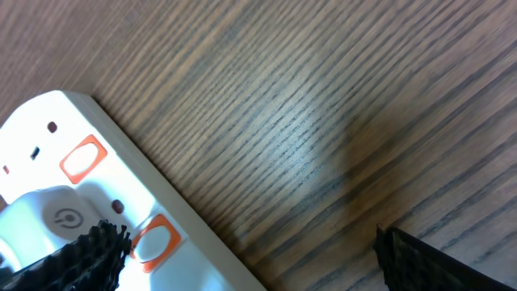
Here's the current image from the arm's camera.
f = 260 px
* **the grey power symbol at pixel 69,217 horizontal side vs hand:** left
